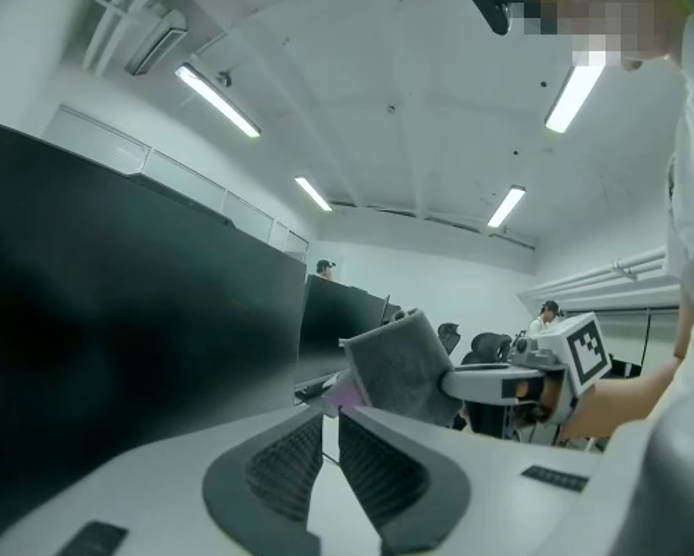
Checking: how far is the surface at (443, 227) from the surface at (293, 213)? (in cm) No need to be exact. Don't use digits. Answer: three hundred forty centimetres
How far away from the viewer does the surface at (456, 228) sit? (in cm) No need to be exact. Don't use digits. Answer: four hundred fifty-seven centimetres
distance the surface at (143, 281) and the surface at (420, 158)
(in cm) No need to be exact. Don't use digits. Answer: three hundred eighty-two centimetres
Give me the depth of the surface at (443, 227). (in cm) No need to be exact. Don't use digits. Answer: four hundred sixty-seven centimetres
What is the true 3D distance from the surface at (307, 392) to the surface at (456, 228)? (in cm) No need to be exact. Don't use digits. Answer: four hundred ninety-eight centimetres
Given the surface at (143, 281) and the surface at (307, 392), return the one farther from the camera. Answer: the surface at (307, 392)
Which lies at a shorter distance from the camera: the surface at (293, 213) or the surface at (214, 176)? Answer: the surface at (214, 176)
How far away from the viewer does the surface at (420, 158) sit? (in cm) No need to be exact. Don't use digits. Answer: three hundred thirteen centimetres
